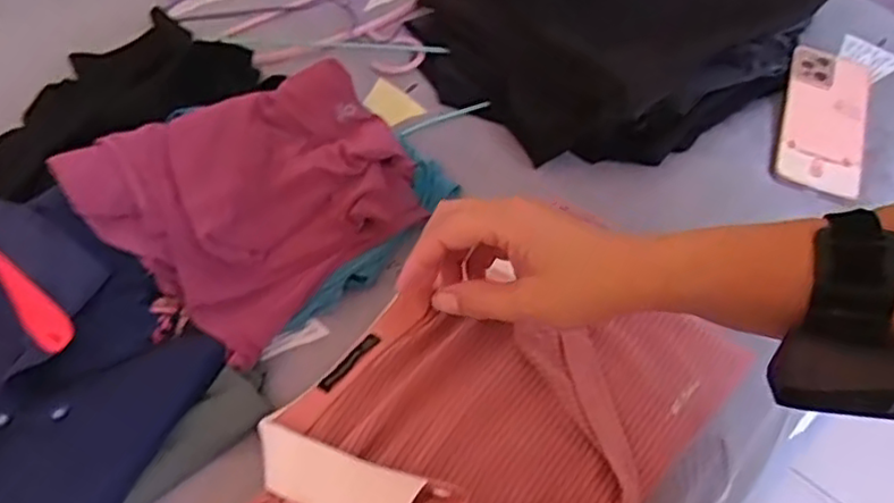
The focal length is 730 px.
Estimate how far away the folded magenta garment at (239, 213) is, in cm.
56.7
